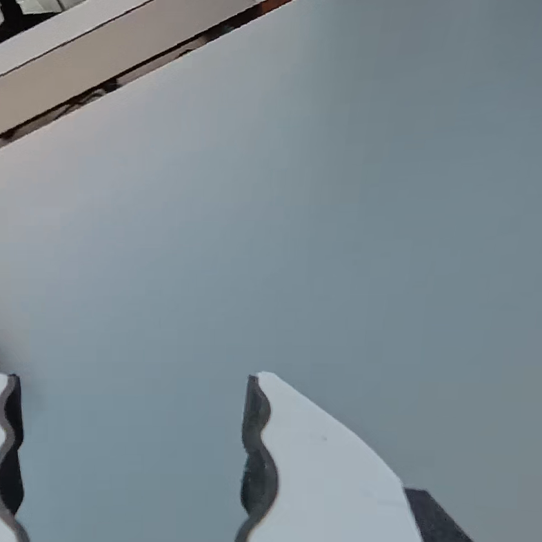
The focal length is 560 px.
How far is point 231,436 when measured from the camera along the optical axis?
223 millimetres

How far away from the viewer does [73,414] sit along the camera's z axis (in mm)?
235

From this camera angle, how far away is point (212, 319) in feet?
0.895

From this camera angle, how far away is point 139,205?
1.132ft

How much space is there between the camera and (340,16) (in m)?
0.472

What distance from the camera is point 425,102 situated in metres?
0.383
